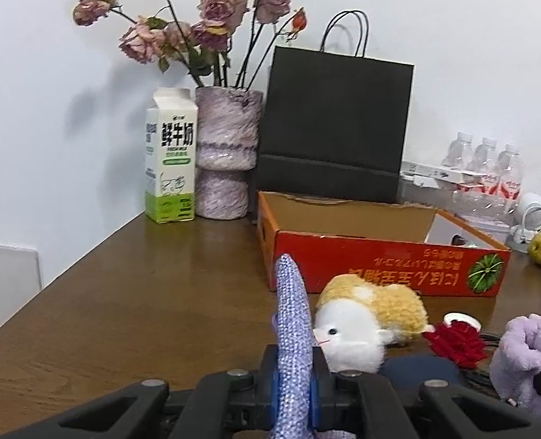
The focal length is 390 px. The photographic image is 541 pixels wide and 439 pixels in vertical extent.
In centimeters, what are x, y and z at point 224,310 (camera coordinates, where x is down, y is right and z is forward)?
(9.2, -4.7, 39.0)

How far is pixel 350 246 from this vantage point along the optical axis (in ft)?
1.410

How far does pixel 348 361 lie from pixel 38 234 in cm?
88.4

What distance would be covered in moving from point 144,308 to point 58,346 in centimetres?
10.4

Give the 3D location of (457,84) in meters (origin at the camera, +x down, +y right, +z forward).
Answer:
(-0.296, 0.386, 0.730)

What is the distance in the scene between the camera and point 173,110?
62.7 centimetres

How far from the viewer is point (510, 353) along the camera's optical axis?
8.14 inches

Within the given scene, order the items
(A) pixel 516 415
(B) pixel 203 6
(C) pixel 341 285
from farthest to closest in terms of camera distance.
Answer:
(B) pixel 203 6 → (C) pixel 341 285 → (A) pixel 516 415

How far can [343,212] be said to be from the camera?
65.5cm

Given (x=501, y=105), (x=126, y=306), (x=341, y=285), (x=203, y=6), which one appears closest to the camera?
(x=341, y=285)

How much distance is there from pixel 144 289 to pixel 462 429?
1.312ft

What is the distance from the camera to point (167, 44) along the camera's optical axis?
59.4 centimetres

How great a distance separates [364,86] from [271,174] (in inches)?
8.99

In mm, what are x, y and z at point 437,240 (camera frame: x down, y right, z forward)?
(33, 294, 650)

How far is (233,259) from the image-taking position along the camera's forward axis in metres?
0.529

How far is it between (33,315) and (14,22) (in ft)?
2.707

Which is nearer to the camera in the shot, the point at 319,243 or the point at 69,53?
the point at 319,243

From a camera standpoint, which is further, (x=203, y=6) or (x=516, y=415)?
(x=203, y=6)

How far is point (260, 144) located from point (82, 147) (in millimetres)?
429

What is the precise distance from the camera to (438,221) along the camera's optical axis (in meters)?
0.661

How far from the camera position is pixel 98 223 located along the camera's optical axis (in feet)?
2.802

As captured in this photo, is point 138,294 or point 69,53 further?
point 69,53

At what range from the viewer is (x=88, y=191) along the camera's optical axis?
2.744 feet
